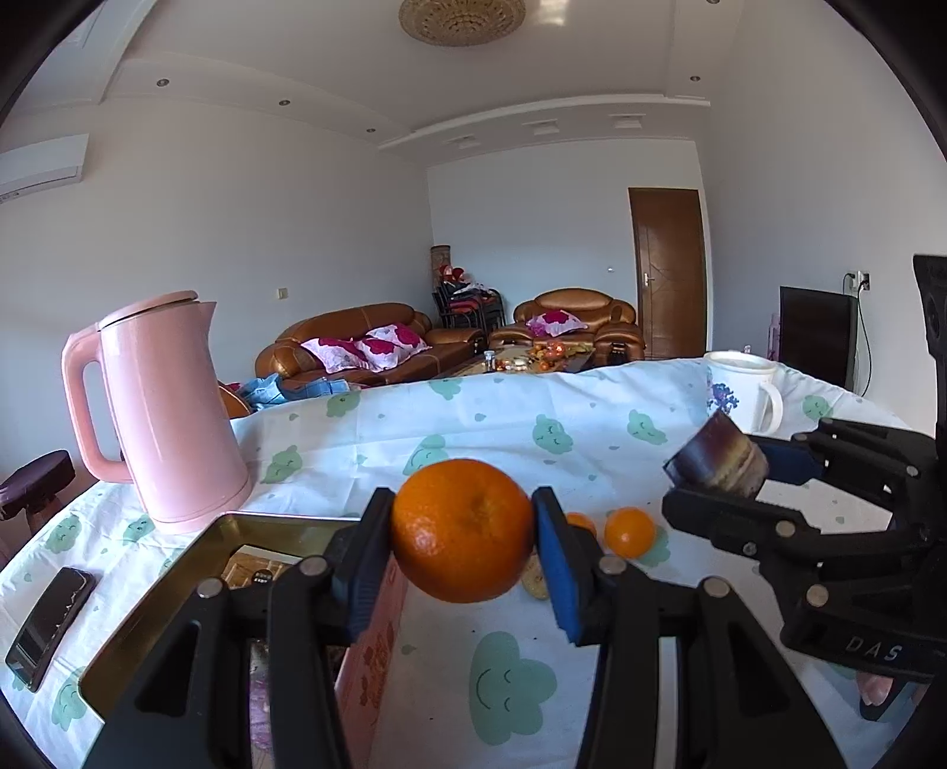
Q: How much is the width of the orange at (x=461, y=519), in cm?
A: Looks like 4.1cm.
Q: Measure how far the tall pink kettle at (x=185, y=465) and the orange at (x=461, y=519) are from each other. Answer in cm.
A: It's about 31.9cm.
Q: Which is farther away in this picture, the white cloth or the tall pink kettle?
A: The white cloth is deeper.
